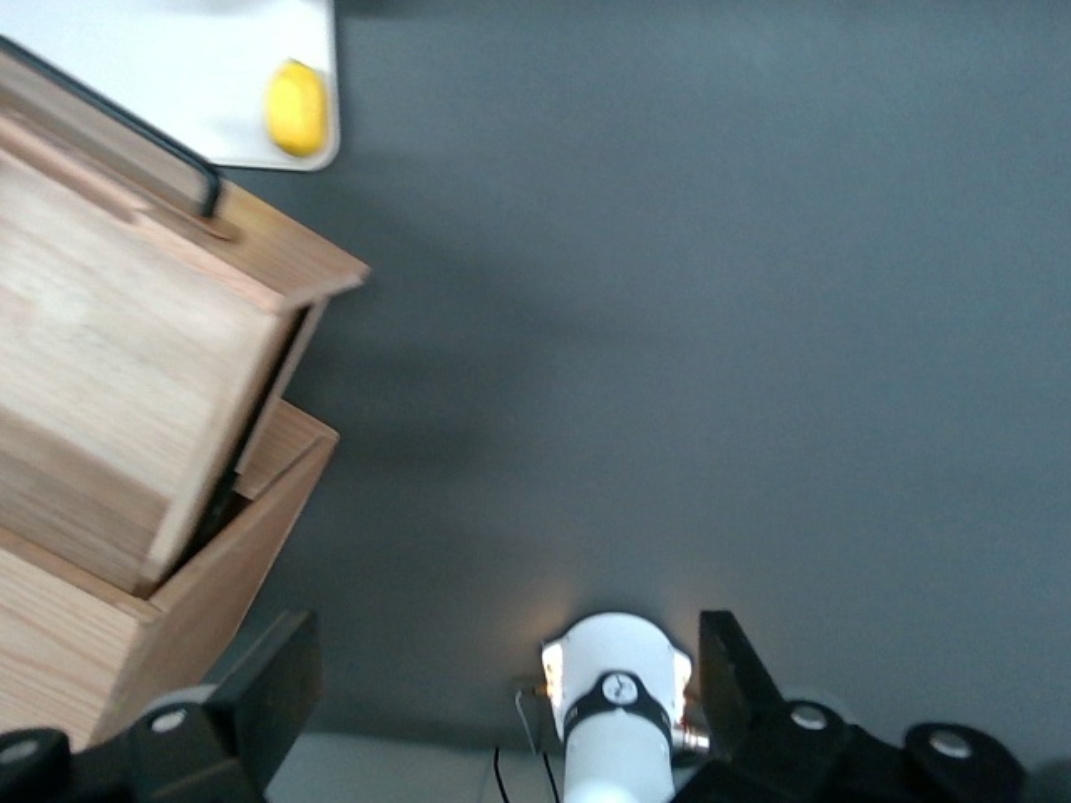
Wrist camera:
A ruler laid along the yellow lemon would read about 3.2 inches.
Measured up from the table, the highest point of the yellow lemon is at 1.4 inches.
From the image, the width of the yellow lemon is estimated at 2.0 inches.
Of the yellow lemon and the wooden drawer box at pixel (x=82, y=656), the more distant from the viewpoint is the yellow lemon.
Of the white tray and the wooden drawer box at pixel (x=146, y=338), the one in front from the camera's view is the wooden drawer box.
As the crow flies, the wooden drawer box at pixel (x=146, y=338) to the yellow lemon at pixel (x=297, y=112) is 11.1 inches.
